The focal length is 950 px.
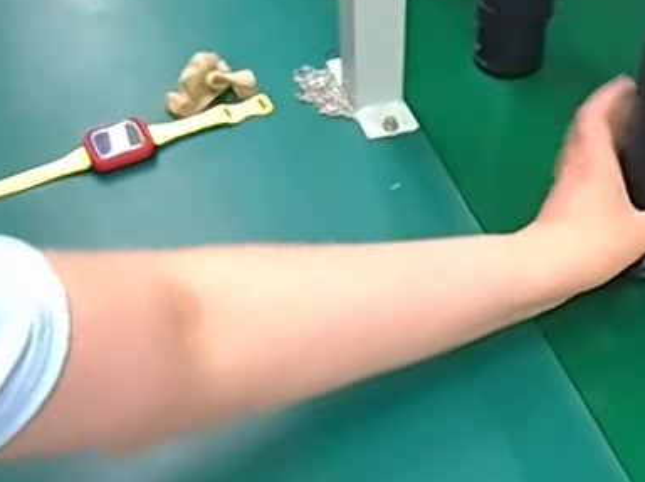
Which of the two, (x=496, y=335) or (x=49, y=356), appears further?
(x=496, y=335)

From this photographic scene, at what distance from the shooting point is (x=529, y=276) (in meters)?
0.509

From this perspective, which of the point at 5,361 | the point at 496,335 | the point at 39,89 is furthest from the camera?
the point at 39,89

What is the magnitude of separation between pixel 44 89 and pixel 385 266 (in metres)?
0.414

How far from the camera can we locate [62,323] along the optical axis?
0.346m

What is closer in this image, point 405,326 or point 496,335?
point 405,326

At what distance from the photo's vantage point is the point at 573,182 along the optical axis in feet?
1.781

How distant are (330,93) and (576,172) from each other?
22.4 cm

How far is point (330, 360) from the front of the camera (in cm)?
47.0

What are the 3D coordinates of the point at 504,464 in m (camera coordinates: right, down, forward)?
(0.097, 0.119, 0.507)

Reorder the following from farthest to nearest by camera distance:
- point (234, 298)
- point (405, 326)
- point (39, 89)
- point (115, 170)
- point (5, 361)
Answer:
point (39, 89) → point (115, 170) → point (405, 326) → point (234, 298) → point (5, 361)

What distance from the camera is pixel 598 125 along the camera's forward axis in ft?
1.831

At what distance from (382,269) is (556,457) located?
0.454 ft

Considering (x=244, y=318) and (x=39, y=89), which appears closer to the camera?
(x=244, y=318)

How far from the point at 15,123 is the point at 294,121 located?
9.77 inches

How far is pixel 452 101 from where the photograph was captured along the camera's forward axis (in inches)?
29.57

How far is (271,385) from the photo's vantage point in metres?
0.457

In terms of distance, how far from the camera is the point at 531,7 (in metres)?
0.701

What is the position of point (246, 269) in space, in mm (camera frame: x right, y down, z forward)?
(-36, 13, 441)

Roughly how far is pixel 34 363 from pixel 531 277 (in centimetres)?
27.6

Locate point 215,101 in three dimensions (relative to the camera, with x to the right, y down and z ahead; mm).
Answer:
(-79, -104, 702)

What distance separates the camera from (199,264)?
427 millimetres

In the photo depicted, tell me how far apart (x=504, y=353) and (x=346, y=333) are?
11.3 centimetres
